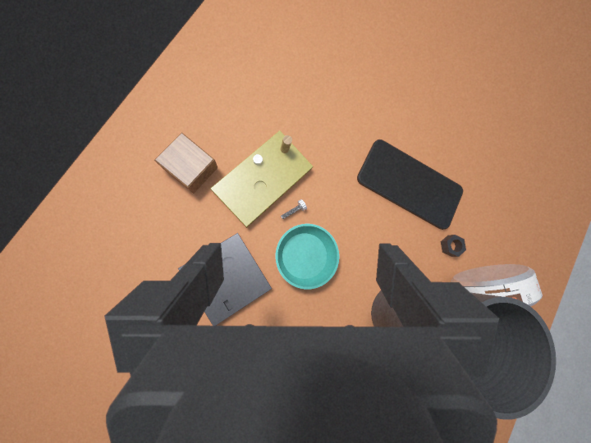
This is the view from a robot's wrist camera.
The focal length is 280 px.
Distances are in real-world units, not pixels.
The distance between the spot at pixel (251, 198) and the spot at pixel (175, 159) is 9 centimeters.
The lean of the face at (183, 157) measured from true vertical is 90 deg.
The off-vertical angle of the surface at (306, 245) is 90 deg.
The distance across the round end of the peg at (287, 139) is 1 centimeter.
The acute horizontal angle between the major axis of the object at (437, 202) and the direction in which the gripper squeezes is 27 deg.
